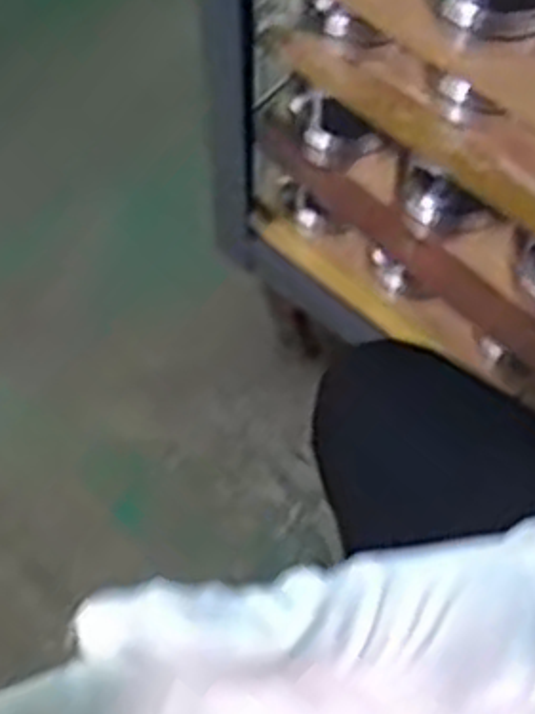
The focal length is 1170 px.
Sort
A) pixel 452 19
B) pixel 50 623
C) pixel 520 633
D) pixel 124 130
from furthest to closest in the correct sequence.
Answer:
pixel 124 130 → pixel 50 623 → pixel 452 19 → pixel 520 633

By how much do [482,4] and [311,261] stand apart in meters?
0.43

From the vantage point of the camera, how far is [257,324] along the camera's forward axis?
1.24 meters

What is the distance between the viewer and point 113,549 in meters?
1.16

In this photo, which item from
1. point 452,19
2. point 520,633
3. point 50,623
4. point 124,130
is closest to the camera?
point 520,633

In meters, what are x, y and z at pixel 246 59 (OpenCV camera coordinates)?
(-0.016, -0.227, 0.887)

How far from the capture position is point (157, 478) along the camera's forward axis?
1.20 metres

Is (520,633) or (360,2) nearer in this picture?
(520,633)

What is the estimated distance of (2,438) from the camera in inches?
47.32

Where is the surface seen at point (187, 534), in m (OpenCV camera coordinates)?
(-0.076, 0.171, 1.171)

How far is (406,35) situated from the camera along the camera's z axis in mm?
769

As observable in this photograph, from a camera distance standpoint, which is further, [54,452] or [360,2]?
[54,452]

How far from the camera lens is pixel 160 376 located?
4.072ft

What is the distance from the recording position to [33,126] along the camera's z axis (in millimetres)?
1580

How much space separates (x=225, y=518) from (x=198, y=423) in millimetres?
105

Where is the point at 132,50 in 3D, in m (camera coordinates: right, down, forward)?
(-0.179, -0.409, 1.557)

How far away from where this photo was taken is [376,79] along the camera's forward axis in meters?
0.89

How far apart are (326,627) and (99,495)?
0.95m

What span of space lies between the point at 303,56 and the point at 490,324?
26.6 centimetres

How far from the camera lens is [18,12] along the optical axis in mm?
1540

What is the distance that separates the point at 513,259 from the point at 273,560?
40.1 cm

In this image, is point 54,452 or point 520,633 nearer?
point 520,633
